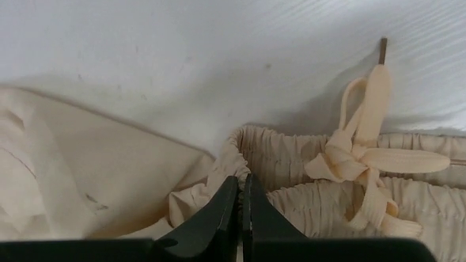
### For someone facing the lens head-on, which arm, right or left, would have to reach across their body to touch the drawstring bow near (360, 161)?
right

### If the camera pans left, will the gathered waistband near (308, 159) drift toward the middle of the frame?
no

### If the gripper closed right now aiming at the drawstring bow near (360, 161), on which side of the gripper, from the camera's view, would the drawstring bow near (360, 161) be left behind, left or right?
right

